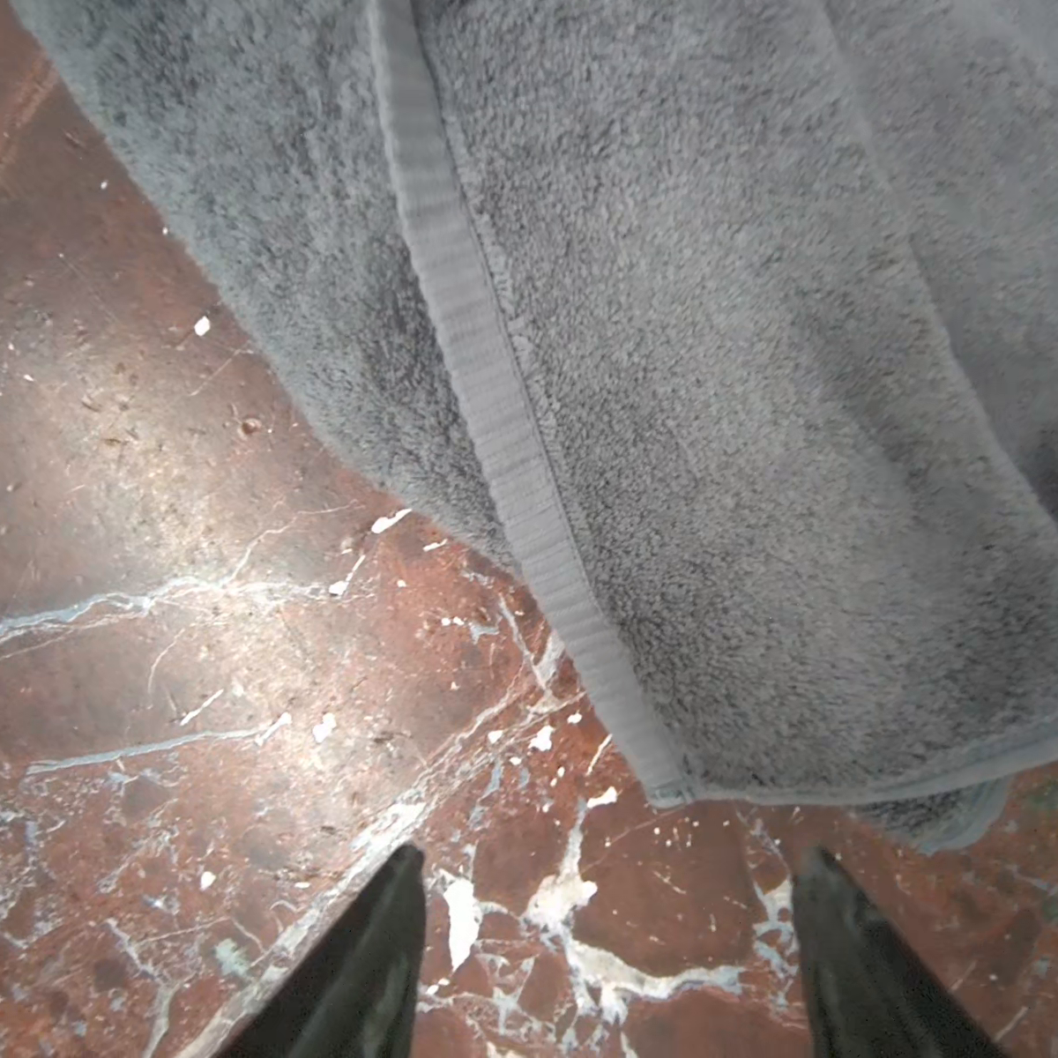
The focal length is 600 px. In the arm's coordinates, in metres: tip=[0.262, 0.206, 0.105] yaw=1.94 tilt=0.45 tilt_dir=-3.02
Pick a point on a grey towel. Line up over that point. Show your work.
Grey towel: pixel (815, 295)
Spot straight below the gripper: (559, 687)
Gap right in the picture: about 0.063 m
Gap up in the picture: about 0.105 m
Picture right, in the arm's axes = (cos(yaw), sin(yaw)) = (cos(1.94), sin(1.94)) = (-0.361, 0.933)
Picture up, in the arm's axes = (-sin(yaw), cos(yaw)) = (-0.933, -0.361)
Move = gap right * picture right + gap up * picture up = 0.063 * (-0.361, 0.933) + 0.105 * (-0.933, -0.361) = (-0.121, 0.021) m
Target = tip + move = (0.262, 0.206) + (-0.121, 0.021) = (0.141, 0.227) m
Distance to move = sqrt((-0.121)^2 + 0.021^2) = 0.123 m
Already lined up (within 0.02 m)? 0.123 >= 0.02, so no
